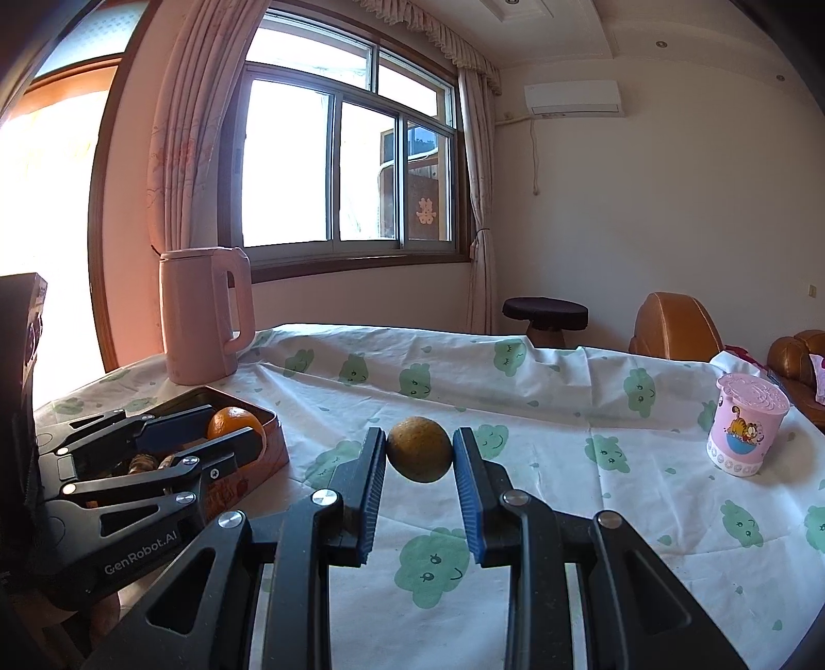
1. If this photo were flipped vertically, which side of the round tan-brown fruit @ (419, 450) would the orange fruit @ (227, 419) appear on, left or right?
Left.
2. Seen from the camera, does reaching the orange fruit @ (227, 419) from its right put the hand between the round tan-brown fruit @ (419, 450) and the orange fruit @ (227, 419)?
Yes.
